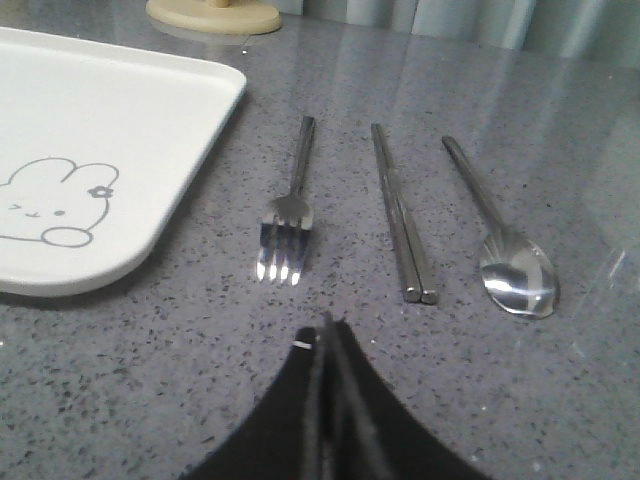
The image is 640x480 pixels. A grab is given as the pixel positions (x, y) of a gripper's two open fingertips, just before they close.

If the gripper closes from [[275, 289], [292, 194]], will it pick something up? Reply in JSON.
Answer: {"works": true}

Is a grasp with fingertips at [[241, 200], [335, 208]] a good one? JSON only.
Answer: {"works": false, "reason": "slips"}

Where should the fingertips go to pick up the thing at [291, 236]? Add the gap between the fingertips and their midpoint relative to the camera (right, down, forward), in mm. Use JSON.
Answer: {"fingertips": [[239, 227], [333, 244]], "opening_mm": 45, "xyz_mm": [-14, 3, 230]}

